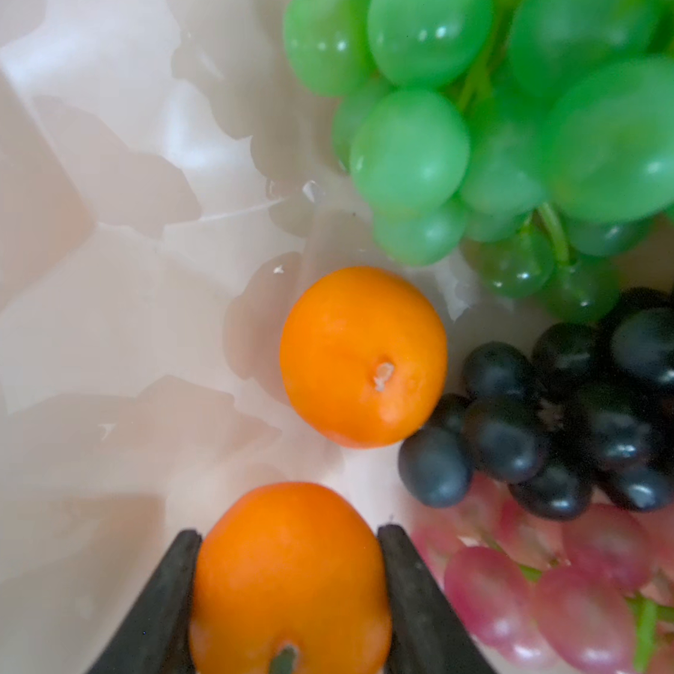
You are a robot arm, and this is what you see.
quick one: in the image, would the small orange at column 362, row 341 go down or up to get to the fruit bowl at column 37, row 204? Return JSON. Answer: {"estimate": "up"}
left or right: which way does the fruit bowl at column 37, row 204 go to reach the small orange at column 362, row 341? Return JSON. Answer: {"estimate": "right"}
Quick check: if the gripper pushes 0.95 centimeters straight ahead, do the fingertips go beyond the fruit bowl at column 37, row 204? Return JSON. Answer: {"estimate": false}
